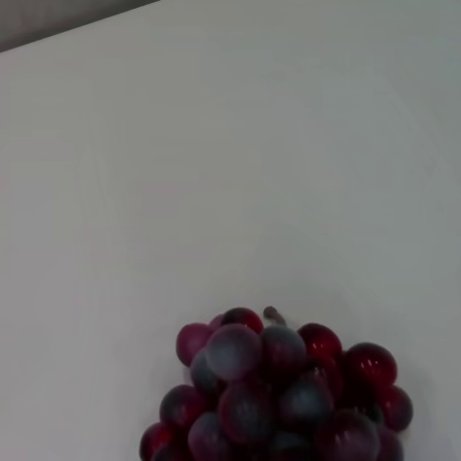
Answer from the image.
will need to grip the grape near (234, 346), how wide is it Looks like 1.7 cm.
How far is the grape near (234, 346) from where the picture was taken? 18.7 cm, roughly.
